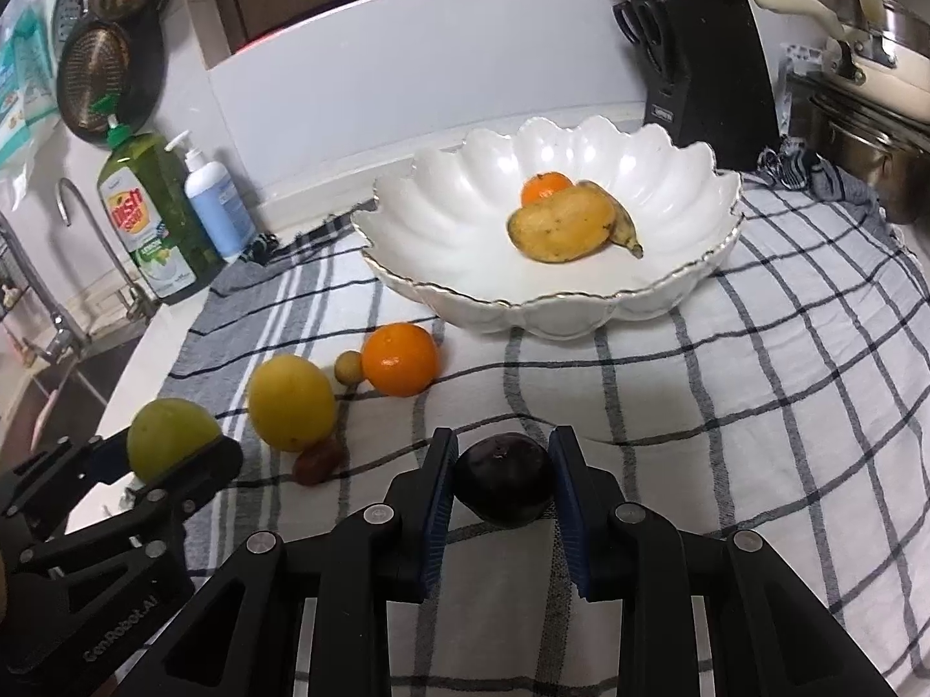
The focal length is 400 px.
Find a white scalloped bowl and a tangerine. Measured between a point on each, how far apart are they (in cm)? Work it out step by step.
White scalloped bowl: at (440, 246), depth ~ 32.7 cm
Tangerine: at (401, 354), depth ~ 22.0 cm
Gap in the image plane ~ 8.5 cm
Depth gap = 32.7 - 22.0 = 10.7 cm
Total distance = sqrt(gap in the image plane**2 + depth gap**2) = sqrt(8.5**2 + 10.7**2) = 13.7 cm
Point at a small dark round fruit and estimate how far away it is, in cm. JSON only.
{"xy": [505, 477], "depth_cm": 10.4}
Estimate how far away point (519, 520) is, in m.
0.107
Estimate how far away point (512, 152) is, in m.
0.371
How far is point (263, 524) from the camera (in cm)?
18.3
